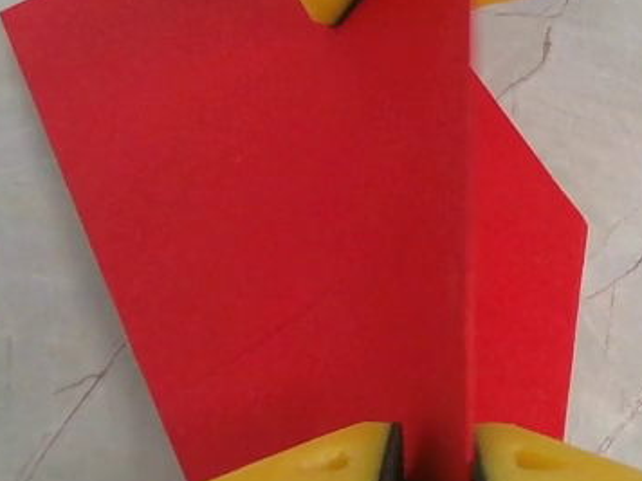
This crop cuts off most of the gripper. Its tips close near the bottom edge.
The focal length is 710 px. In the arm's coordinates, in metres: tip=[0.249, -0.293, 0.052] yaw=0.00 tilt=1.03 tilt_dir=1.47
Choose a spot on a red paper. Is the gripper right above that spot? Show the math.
Red paper: pixel (265, 164)
Spot straight below the gripper: (432, 461)
Error right in the image: about -0.028 m
Error up in the image: about 0.060 m
Image right, in the arm's axes = (cos(yaw), sin(yaw)) = (cos(0.00), sin(0.00)) = (1.000, 0.000)
Image up, in the arm's axes = (-sin(yaw), cos(yaw)) = (0.000, 1.000)
Move = error right * image right + error up * image up = -0.028 * (1.000, 0.000) + 0.060 * (0.000, 1.000) = (-0.028, 0.060) m
Goal = tip + move = (0.249, -0.293) + (-0.028, 0.060) = (0.221, -0.233) m
Length of the move = sqrt((-0.028)^2 + 0.060^2) = 0.066 m
Lined up (within 0.02 m)? 0.066 >= 0.02, so no
